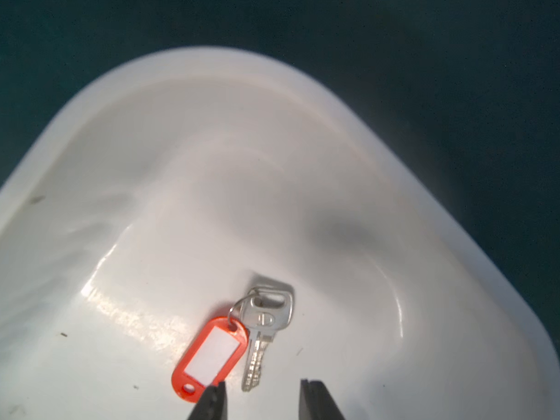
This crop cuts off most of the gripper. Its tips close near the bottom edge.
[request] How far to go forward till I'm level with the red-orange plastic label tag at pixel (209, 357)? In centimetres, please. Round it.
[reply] That'd be 4cm.
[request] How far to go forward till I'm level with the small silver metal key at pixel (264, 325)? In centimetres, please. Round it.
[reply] That'd be 5cm.
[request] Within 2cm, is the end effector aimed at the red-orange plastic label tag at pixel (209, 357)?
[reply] No
